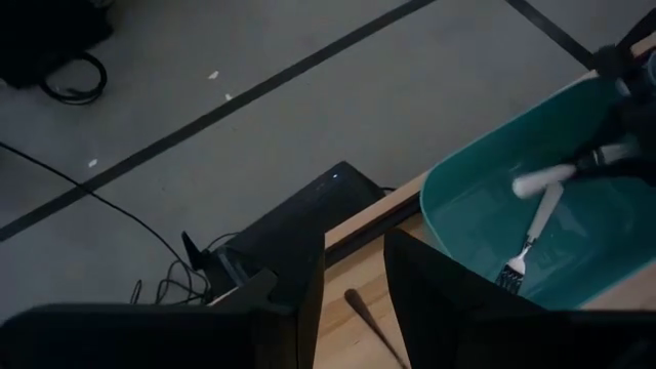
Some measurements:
Operator: From the camera's point of view, is the spot at (25,286) or the spot at (611,209) farther away?
A) the spot at (611,209) B) the spot at (25,286)
Robot: B)
Operator: Say the depth of the spot at (98,242).
A) 9 ft B) 7 ft C) 5 ft D) 3 ft
Robot: C)
Operator: Which is farther from the spot the photo was taken from, the spot at (546,217) or the spot at (350,37)?
A) the spot at (350,37) B) the spot at (546,217)
Robot: A)
Operator: 2.4 ft — is the spot at (15,153) closer than that to the camera?
A) Yes B) No
Robot: B)
Operator: depth of the spot at (273,120)
A) 8 ft B) 3 ft C) 5 ft
Robot: C)
Operator: Report the point-to-point distance between the spot at (546,217) and the spot at (98,242).
A) 13 ft B) 3 ft C) 8 ft D) 5 ft
Robot: D)
Operator: I'm wondering how far the spot at (15,153) is from the spot at (611,209).
A) 15 ft B) 7 ft C) 3 ft
Robot: B)
